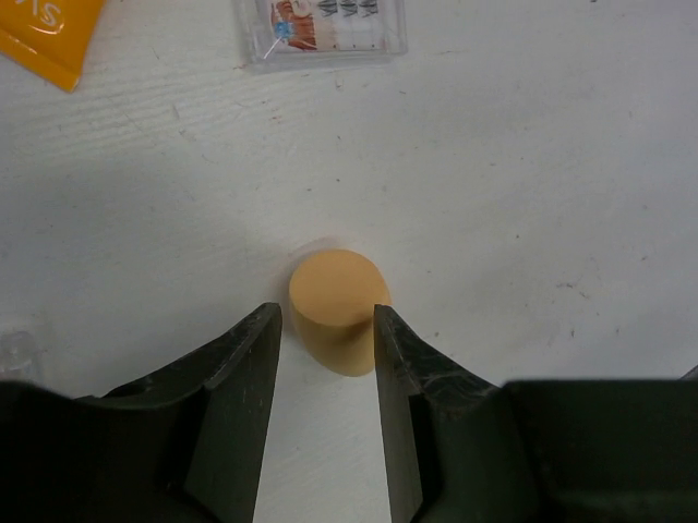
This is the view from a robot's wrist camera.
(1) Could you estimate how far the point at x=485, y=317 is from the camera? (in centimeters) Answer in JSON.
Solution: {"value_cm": 24.0}
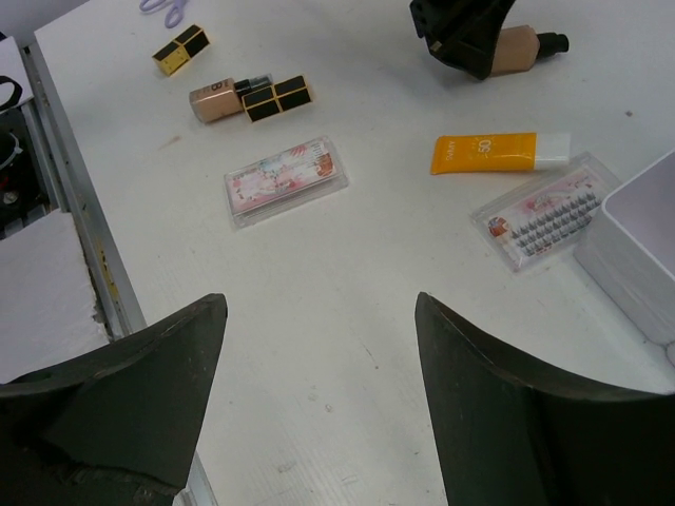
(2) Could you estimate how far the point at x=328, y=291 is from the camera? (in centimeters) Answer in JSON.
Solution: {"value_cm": 36.1}
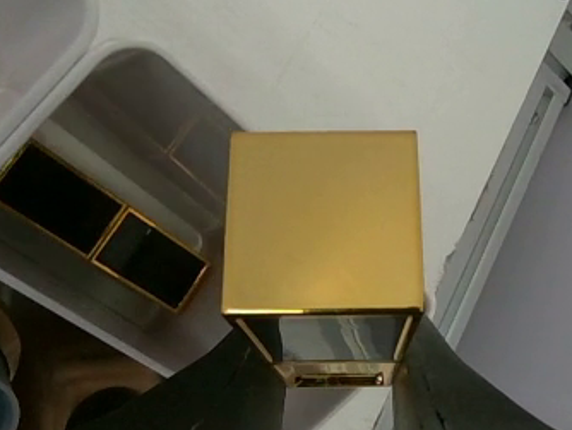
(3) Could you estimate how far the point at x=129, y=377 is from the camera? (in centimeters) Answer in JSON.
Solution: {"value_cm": 19.1}
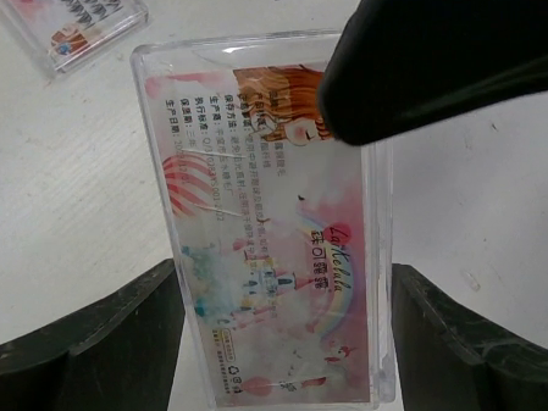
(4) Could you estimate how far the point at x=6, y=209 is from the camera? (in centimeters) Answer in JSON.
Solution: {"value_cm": 25.0}
